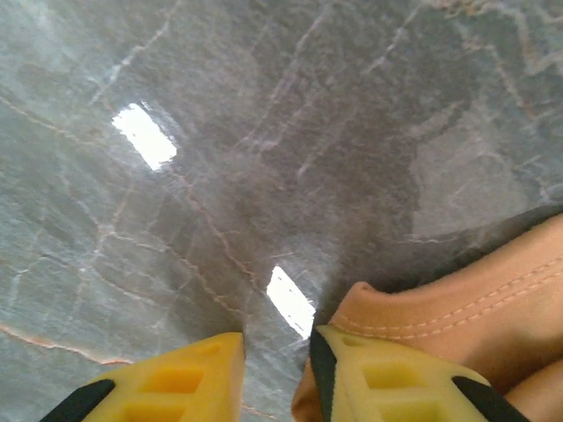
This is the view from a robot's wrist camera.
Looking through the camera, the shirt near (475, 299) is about 7.0 centimeters away.
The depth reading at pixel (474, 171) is 6.7 centimeters.
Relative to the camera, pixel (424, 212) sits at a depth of 7.2 centimeters.
